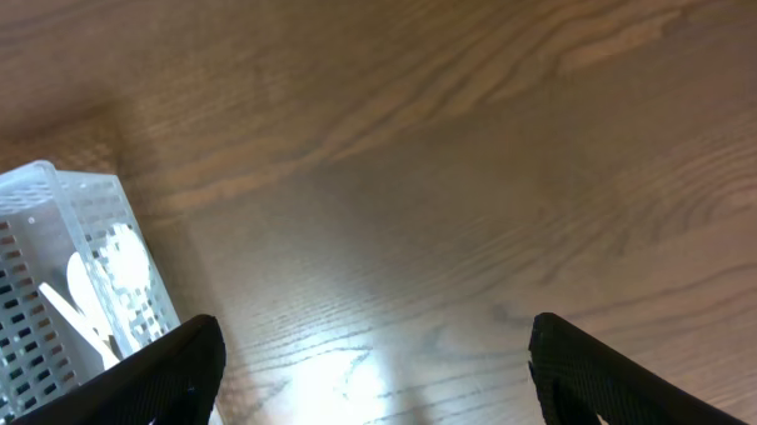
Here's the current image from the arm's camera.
- Based on this wrist cam shot, is the white basket at (x=18, y=341) left of where the TCP is now?
- yes
- How much reach is still needed along the approach axis to get level with the white basket at (x=18, y=341)? Round it. Answer in a sentence.
- The fingertips would draw level with the white basket at (x=18, y=341) after a forward move of 0.18 meters.
